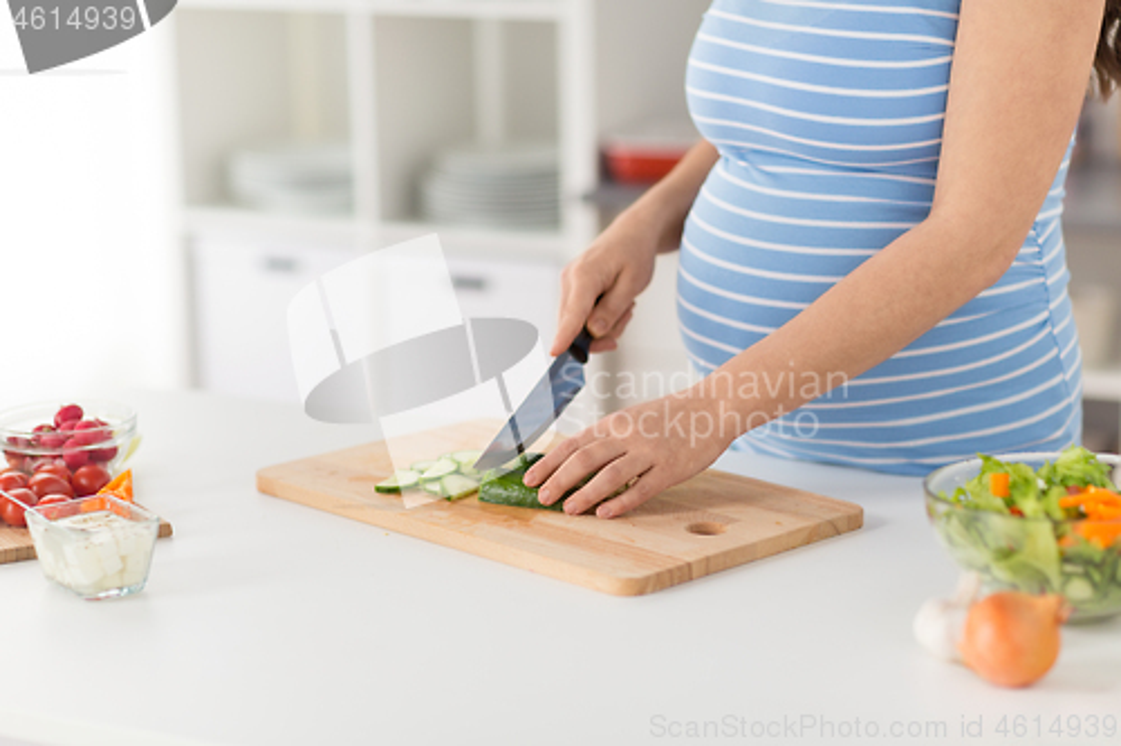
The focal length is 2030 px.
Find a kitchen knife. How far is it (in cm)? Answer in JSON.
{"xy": [541, 404], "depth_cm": 196.7}
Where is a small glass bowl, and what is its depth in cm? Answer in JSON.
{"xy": [95, 545], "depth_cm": 167.0}
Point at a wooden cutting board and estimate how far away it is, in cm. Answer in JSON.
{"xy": [563, 538], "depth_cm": 177.2}
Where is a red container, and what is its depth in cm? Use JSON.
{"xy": [646, 155], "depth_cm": 322.0}
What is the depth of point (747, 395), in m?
1.834
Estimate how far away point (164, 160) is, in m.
3.749
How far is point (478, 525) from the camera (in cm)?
180.7
